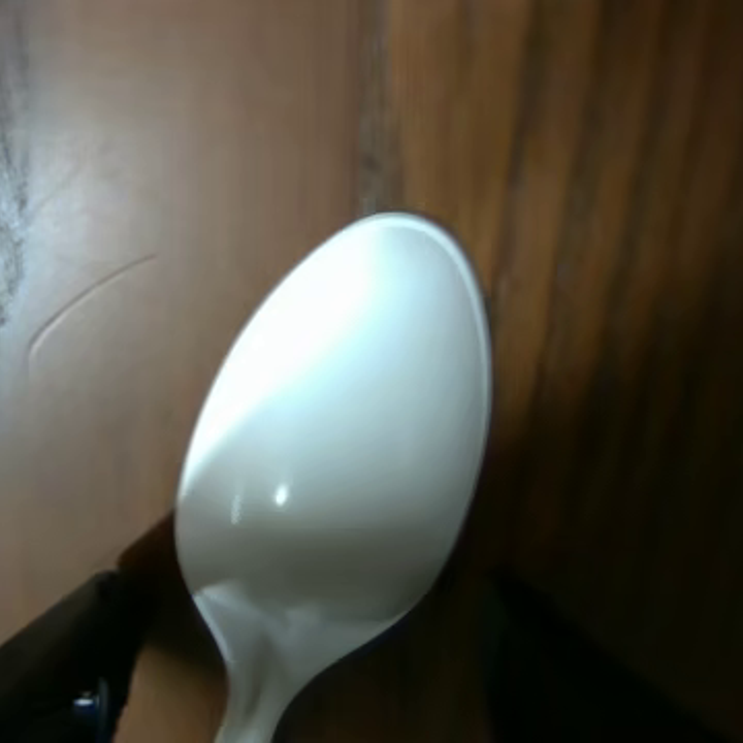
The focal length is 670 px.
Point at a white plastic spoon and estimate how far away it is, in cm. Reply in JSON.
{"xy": [337, 446], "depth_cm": 8.2}
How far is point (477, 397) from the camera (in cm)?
8.3
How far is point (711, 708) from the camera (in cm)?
9.9
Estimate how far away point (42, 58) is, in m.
0.075
